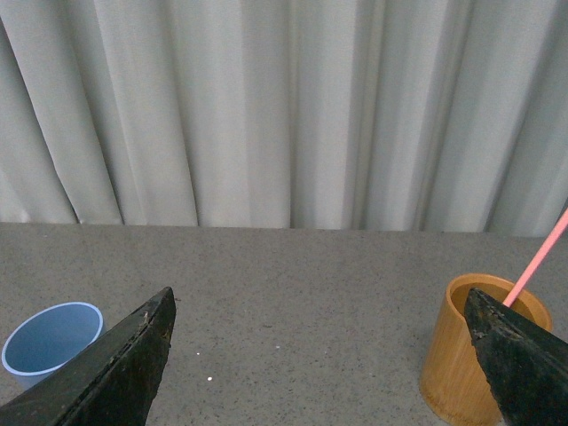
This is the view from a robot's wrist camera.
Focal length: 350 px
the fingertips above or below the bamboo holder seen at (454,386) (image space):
above
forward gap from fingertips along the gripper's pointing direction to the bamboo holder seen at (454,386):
125 millimeters
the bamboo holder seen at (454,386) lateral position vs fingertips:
148 millimeters right
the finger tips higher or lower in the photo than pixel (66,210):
lower
